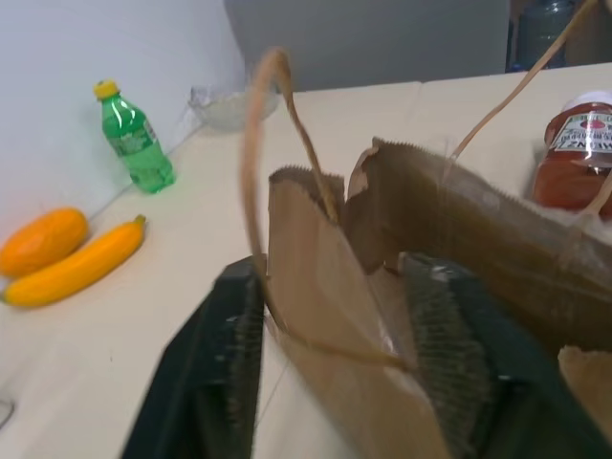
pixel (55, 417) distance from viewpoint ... 30.2 centimetres
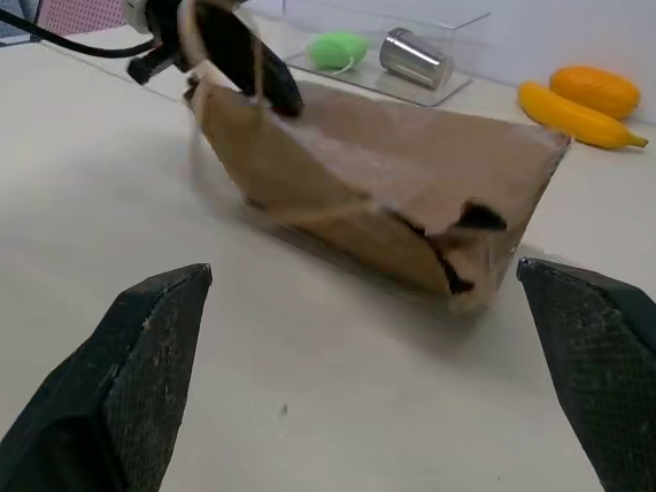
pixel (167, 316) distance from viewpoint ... 7.6 centimetres
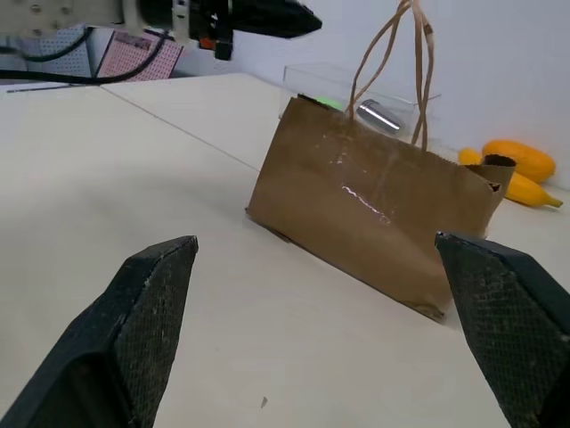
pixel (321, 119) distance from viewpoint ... 31.2 centimetres
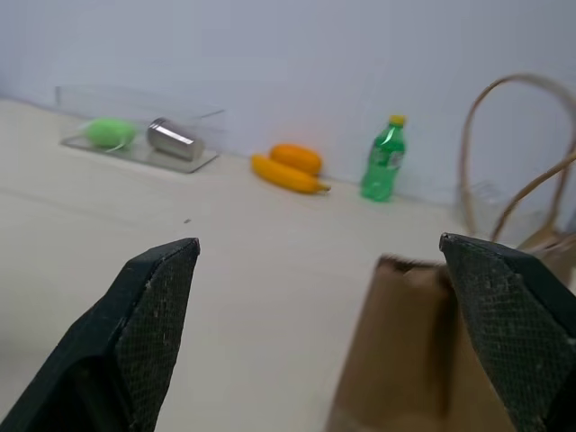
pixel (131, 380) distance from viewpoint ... 6.2 centimetres
